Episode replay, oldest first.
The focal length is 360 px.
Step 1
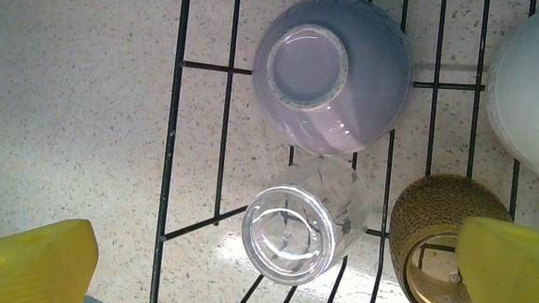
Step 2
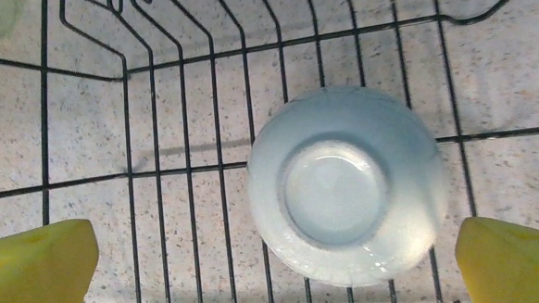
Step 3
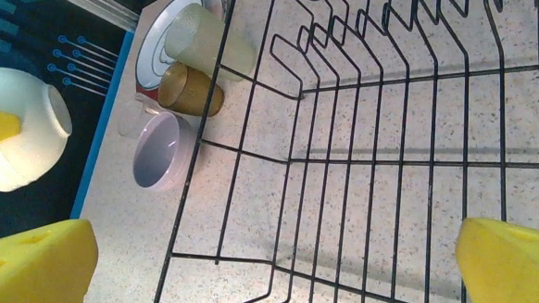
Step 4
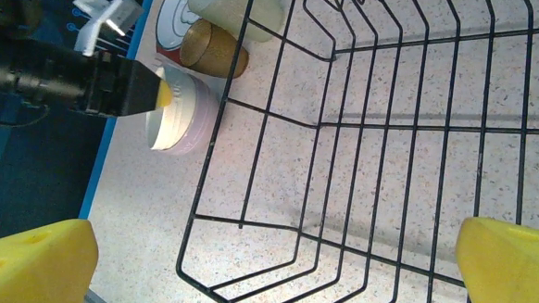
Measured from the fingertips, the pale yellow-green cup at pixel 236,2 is 38.6 centimeters away.
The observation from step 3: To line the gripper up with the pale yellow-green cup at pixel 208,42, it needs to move 8.2 centimeters to the left.
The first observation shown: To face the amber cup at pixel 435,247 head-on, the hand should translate 11.5 centimeters to the right and 13.2 centimeters down.
